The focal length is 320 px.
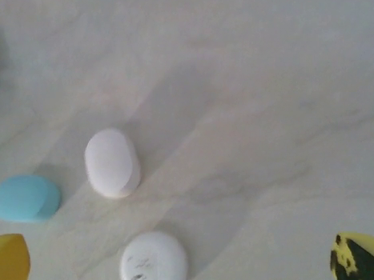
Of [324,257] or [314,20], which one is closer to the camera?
[324,257]

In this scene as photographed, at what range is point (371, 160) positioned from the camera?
8.92 inches

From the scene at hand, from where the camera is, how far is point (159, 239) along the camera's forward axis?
9.43 inches

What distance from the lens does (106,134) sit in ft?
0.88

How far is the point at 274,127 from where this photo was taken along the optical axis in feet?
0.84

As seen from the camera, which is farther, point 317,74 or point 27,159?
point 27,159

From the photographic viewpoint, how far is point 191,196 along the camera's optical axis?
9.97 inches

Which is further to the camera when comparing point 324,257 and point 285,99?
point 285,99

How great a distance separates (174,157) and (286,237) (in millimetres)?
107

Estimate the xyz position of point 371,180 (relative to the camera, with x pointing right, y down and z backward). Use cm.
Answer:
(12.7, 2.8, -22.2)

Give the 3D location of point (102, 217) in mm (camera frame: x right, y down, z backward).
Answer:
(-72, 66, -268)

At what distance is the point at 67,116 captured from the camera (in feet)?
1.05

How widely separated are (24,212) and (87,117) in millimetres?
106

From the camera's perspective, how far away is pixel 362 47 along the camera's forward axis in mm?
259

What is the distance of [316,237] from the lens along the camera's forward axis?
0.22 meters

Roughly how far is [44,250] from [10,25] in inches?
12.18

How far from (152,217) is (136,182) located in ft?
0.10
